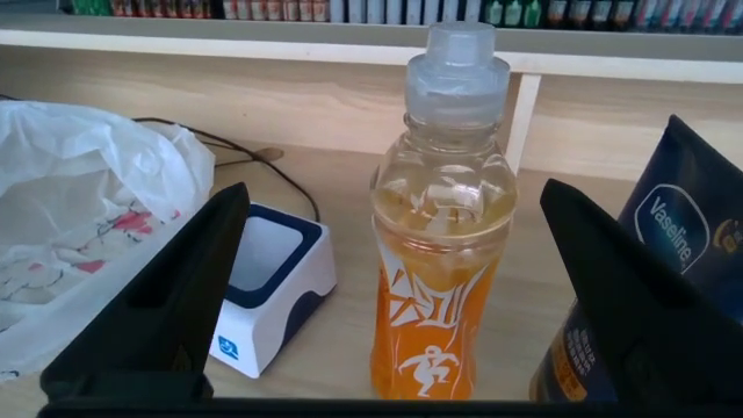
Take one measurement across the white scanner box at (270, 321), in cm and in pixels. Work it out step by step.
Physical size ≈ 12.3 cm
Opposite edges: (254, 378), (301, 218)
Size in pixels = √((301 - 254)² + (378 - 218)²) = 167 px
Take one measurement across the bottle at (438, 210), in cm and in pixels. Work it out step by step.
Physical size ≈ 5.7 cm
Opposite edges: (374, 210), (513, 210)
Size in pixels = 513 - 374 = 139 px
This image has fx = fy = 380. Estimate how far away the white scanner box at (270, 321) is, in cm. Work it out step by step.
Depth = focal length · physical size / size in pixels = 380 · 12.3 / 167 = 28.0 cm
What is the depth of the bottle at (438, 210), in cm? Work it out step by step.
Depth = focal length · physical size / size in pixels = 380 · 5.7 / 139 = 15.6 cm
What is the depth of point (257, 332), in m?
0.25
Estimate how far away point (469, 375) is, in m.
0.23
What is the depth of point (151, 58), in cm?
56.8
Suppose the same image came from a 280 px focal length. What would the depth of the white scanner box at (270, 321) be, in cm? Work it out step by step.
Depth = focal length · physical size / size in pixels = 280 · 12.3 / 167 = 20.6 cm
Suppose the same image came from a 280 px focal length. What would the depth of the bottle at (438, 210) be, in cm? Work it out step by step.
Depth = focal length · physical size / size in pixels = 280 · 5.7 / 139 = 11.5 cm
